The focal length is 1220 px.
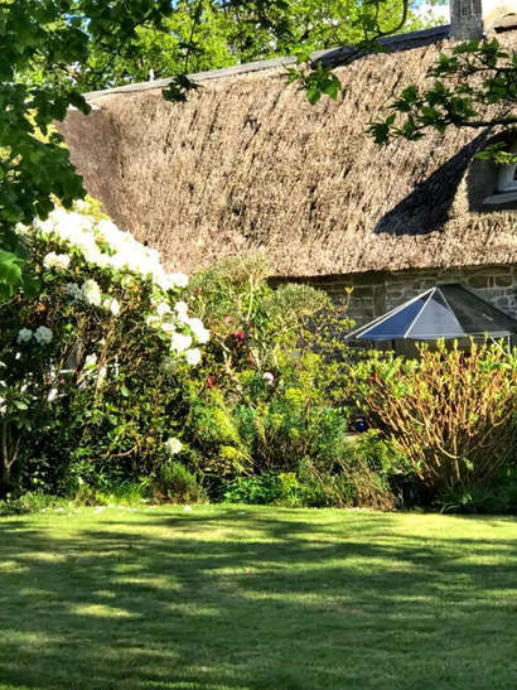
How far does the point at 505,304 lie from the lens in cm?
1698

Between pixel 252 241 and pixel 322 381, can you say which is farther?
pixel 252 241

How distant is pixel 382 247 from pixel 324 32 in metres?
10.9

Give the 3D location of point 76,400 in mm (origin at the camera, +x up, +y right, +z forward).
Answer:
(-512, -1681, 11202)

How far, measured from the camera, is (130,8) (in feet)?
18.9

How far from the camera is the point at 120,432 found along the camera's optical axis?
11.3 meters

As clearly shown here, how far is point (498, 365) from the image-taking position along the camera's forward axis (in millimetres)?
10977

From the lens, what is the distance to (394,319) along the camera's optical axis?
15.2 metres

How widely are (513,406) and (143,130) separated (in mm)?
13194

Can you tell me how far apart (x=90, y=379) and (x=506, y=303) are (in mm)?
7590

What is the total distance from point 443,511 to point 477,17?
11.0m

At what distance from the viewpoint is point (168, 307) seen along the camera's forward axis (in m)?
11.4

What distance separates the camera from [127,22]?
576 centimetres

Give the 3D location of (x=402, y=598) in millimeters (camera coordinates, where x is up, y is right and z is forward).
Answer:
(-1478, 842, 7066)

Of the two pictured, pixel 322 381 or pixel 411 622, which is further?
pixel 322 381

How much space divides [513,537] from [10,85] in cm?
547

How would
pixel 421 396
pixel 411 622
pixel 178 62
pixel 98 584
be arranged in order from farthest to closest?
pixel 178 62 → pixel 421 396 → pixel 98 584 → pixel 411 622

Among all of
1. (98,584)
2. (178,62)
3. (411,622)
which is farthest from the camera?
(178,62)

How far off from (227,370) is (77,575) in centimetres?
456

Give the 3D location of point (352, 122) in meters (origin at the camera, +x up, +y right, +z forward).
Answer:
(3.57, 1.51, 19.61)

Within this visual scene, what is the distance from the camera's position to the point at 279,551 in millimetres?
8617

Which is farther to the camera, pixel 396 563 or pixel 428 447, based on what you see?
pixel 428 447

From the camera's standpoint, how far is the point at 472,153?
17.9m
